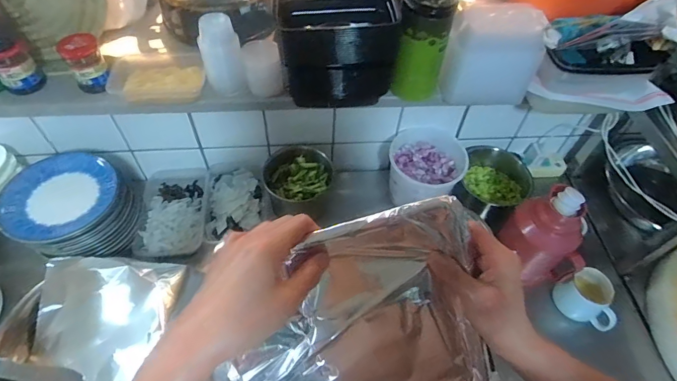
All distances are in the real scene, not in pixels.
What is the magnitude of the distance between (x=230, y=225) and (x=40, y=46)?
1.604 ft

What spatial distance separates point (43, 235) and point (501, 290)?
0.760m

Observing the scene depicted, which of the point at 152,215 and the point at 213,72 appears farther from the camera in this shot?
the point at 152,215

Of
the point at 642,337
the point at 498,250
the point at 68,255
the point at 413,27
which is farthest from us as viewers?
the point at 642,337

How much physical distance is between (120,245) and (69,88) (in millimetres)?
314

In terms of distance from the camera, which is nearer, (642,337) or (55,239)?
(55,239)

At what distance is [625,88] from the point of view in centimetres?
77.1

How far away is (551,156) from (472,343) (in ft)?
2.511

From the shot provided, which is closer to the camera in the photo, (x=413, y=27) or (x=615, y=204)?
(x=413, y=27)

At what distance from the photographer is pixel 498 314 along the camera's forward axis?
0.365 metres

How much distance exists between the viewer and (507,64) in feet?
2.522

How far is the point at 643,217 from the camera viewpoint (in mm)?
927

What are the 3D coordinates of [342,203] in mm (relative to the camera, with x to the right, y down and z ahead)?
(12, 33, 1035)

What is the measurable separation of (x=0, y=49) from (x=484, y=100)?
0.895 meters

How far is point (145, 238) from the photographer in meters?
0.834

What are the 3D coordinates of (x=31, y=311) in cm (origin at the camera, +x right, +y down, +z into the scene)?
(-53.8, 21.2, 73.2)

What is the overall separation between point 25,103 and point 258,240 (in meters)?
0.712

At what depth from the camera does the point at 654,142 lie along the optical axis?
82.6 cm

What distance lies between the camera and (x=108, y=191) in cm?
78.2

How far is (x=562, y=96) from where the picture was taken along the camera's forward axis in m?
0.815

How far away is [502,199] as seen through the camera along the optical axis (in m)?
0.954

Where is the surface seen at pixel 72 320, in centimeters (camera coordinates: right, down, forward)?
(-48.4, 23.6, 75.7)

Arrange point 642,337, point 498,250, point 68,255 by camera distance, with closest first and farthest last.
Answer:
point 498,250, point 68,255, point 642,337
